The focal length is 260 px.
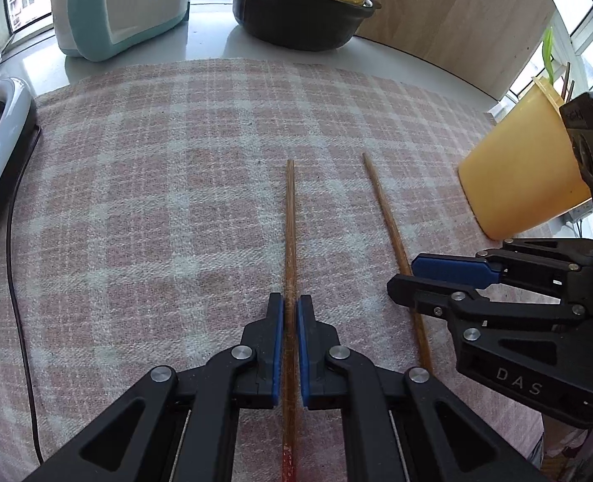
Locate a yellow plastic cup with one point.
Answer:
(524, 169)

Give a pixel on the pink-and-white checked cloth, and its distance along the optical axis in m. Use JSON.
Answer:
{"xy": [167, 173], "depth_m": 0.134}

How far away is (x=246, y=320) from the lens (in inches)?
4.72

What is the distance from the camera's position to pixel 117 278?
106mm

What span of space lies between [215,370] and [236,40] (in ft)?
0.946

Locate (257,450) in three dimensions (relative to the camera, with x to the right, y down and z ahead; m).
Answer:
(-0.018, 0.105, 0.097)

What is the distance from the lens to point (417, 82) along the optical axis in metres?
0.290

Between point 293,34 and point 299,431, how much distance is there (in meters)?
0.325

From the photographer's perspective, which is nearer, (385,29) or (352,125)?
(352,125)

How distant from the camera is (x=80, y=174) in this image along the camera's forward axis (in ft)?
0.378

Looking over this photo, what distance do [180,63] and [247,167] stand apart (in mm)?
134

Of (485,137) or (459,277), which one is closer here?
(459,277)

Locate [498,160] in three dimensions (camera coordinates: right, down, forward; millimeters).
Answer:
(179, -69, 167)

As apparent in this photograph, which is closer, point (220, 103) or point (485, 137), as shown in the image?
point (220, 103)

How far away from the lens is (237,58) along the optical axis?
0.625 feet

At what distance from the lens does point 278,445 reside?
10.1 cm

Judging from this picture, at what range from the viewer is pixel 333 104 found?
199 mm

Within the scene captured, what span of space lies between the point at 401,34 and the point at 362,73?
0.199 metres

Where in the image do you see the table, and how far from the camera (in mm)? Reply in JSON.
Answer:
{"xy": [209, 42], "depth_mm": 195}

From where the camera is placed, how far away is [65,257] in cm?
9.8
